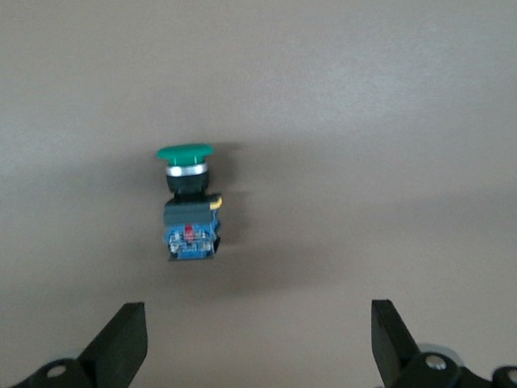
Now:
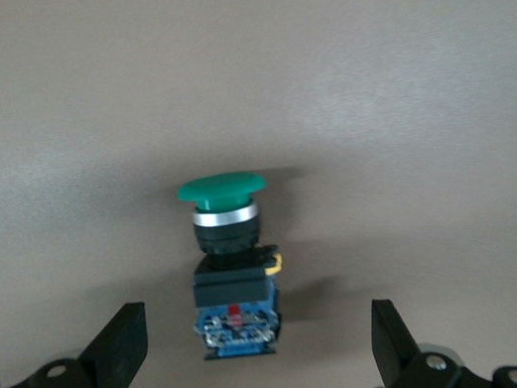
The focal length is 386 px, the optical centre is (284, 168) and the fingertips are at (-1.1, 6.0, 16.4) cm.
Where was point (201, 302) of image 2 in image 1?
[168, 223]
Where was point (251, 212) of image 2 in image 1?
[203, 169]
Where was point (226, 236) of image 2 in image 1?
[186, 183]
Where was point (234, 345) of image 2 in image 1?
[188, 252]
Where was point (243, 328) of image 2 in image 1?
[194, 242]
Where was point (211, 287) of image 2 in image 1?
[175, 214]
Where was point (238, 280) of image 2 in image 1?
[192, 211]
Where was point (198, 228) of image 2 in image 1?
[168, 177]
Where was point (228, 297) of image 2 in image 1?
[185, 221]
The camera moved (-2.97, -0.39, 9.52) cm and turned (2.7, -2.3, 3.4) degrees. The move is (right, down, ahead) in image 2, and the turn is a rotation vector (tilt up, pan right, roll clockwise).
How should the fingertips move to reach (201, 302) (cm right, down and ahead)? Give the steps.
In image 1: (168, 223)
Lens distortion: small
Without the rotation = (168, 223) rotated by (-2.7, 2.3, -3.4) degrees = (188, 247)
Parallax in y = 247 - 302 = -55 px
Pixels from centre = 247 - 168 = 79 px
Depth = (focal length * move down - pixels from centre * move ahead) / parallax = (386 * (-0.39) - 79 * 9.52) / (-55) = (-150.54 - 752.08) / (-55) = -902.62 / (-55) = 16.4 cm
Right of the camera = (x - centre x) * depth / focal length = (201 - 284) * 16.4 / 386 = -3.5 cm
Down from the camera = (y - centre y) * depth / focal length = (302 - 168) * 16.4 / 386 = 5.7 cm
From the fingertips = (right, down, depth) - fingertips = (-3.5, 5.7, 16.4) - (-1.1, 6.0, 16.4) = (-2.4, -0.3, 0.0) cm
Is that point where the fingertips would close? maybe
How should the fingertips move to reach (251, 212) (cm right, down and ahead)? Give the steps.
In image 1: (203, 169)
Lens distortion: small
Without the rotation = (203, 169) rotated by (-2.7, 2.3, -3.4) degrees = (220, 191)
Parallax in x = 220 - 251 = -31 px
Pixels from centre = 220 - 284 = -64 px
Depth = (focal length * move right - pixels from centre * move ahead) / parallax = (386 * (-2.97) - (-64) * 9.52) / (-31) = (-1146.42 - (-609.28)) / (-31) = -537.14 / (-31) = 17.3 cm
Right of the camera = (x - centre x) * depth / focal length = (251 - 284) * 17.3 / 386 = -1.5 cm
Down from the camera = (y - centre y) * depth / focal length = (212 - 168) * 17.3 / 386 = 2.0 cm
From the fingertips = (right, down, depth) - fingertips = (-1.5, 2.0, 17.3) - (-1.1, 6.0, 16.4) = (-0.4, -4.0, 0.9) cm
Is that point where the fingertips would close? no
